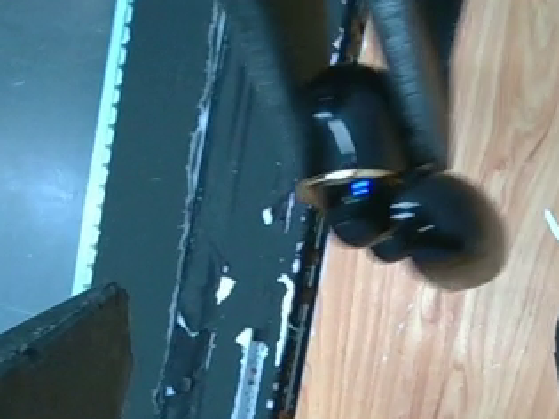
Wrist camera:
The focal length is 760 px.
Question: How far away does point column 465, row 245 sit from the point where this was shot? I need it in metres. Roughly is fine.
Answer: 0.15 m.

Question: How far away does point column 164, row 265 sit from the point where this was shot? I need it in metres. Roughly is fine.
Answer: 0.40 m.

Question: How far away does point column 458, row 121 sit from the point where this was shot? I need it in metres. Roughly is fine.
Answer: 0.33 m.

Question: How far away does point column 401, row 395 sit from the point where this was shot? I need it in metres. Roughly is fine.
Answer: 0.35 m.

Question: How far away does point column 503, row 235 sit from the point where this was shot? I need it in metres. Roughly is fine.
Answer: 0.15 m.

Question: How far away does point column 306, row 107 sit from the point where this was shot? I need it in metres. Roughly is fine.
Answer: 0.16 m.

